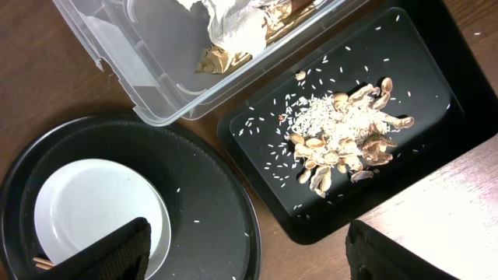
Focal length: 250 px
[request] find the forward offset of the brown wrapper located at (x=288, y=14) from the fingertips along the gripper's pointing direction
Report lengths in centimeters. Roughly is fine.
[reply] Roughly 23 cm.
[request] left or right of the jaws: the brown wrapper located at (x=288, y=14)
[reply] Right.
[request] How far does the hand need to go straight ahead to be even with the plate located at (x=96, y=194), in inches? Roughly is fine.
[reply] Roughly 8 in.
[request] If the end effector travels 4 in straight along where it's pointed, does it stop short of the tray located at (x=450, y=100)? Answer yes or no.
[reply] Yes.
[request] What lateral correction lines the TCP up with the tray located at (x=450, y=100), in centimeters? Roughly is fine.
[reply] Right 24 cm.
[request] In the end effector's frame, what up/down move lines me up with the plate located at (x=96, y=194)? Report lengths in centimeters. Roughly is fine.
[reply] Down 14 cm.
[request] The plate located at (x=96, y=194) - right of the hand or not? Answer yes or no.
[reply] No.
